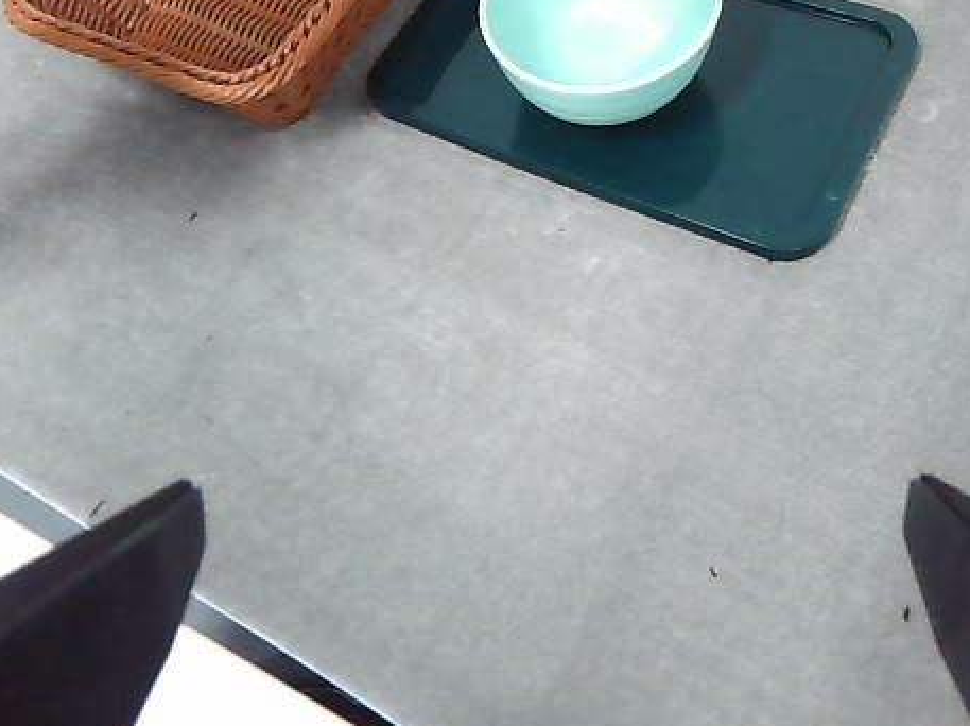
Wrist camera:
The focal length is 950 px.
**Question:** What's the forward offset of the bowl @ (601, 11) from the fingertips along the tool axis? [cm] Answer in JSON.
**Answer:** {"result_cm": 42.6}

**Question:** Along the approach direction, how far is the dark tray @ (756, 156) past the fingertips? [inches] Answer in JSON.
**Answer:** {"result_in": 14.3}

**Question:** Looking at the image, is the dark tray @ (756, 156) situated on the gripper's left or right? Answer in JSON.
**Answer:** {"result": "right"}

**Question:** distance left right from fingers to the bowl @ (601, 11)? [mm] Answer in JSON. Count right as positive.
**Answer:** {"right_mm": 26}

